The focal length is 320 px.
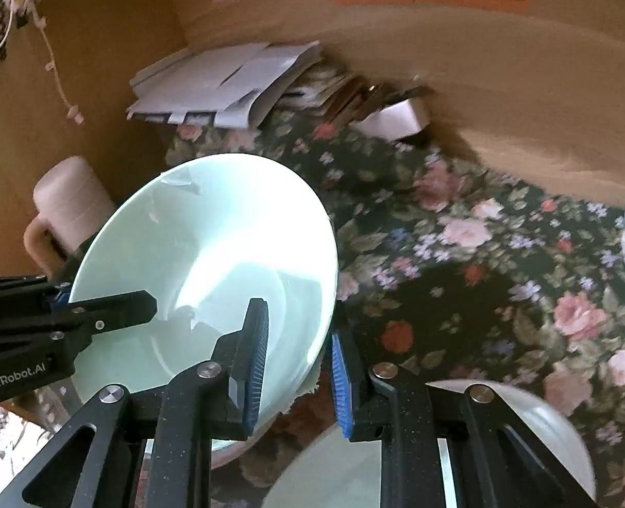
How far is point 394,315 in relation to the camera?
231 mm

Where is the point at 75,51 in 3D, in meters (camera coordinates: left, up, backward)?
(0.278, 0.236, -0.242)

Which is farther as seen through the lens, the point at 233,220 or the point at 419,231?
the point at 419,231

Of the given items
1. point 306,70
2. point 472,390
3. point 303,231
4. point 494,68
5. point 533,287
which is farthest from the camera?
point 306,70

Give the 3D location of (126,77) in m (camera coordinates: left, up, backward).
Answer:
(0.241, 0.229, -0.318)

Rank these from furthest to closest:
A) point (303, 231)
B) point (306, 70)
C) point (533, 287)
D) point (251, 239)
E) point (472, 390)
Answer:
point (306, 70) → point (533, 287) → point (251, 239) → point (303, 231) → point (472, 390)

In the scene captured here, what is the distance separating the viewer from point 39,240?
0.25 m

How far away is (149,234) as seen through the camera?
0.540 feet

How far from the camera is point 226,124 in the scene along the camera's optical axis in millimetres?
256

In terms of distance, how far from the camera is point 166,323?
162 millimetres

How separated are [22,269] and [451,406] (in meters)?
0.42

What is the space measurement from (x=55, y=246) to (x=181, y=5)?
14.75 inches

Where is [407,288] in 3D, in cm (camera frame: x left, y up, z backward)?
(-7.6, -2.8, -24.5)

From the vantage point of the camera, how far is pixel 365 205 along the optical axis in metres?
0.32

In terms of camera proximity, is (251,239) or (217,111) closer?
(251,239)

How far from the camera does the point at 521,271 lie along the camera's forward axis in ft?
0.76

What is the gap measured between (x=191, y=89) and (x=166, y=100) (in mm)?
33

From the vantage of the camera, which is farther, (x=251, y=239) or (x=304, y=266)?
(x=251, y=239)

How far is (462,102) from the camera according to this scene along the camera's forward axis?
29.3 centimetres

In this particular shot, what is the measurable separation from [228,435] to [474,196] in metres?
0.32

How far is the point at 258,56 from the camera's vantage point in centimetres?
30.7

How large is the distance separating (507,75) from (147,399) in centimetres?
37.2

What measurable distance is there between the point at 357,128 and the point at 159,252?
0.20 meters
